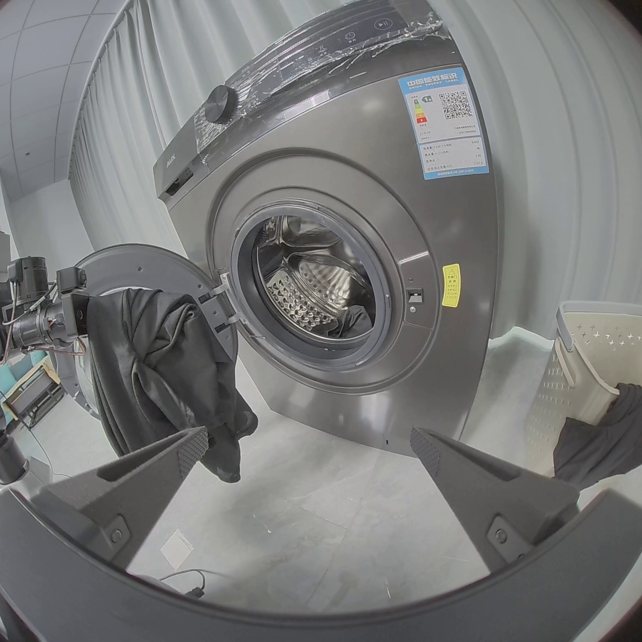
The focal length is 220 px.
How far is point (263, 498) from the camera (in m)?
0.491
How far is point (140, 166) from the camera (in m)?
1.090
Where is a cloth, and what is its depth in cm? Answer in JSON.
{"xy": [352, 322], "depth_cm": 54.8}
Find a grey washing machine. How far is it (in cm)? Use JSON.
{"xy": [329, 184], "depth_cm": 24.4}
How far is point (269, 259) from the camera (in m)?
0.654
